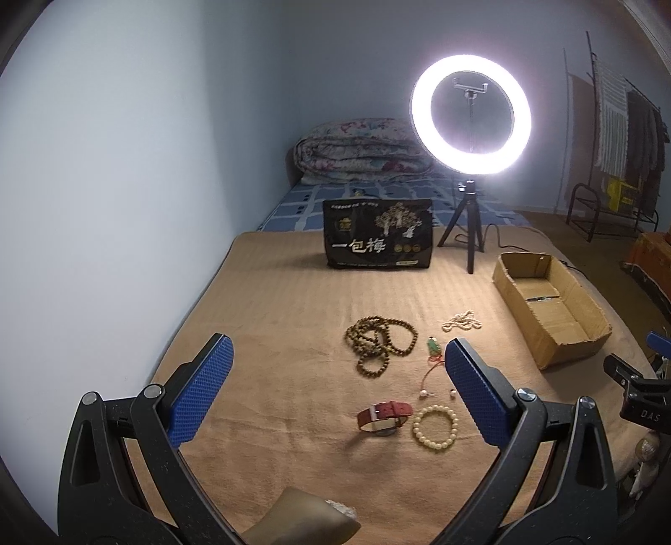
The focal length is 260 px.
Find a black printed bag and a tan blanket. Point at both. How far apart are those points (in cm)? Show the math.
Black printed bag: at (367, 233), depth ≈ 55.0 cm
Tan blanket: at (278, 426), depth ≈ 27.7 cm
Offset in the image plane ≈ 30.7 cm
Depth offset = 55.0 - 27.7 = 27.3 cm
Distance = √(offset in the image plane² + depth offset²) = √(30.7² + 27.3²) = 41.1 cm
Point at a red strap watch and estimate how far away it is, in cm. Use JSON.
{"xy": [381, 419], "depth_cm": 23.8}
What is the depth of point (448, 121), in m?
0.439
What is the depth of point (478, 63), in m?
0.331
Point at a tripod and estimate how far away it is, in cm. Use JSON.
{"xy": [469, 203], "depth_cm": 51.6}
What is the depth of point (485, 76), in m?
0.348
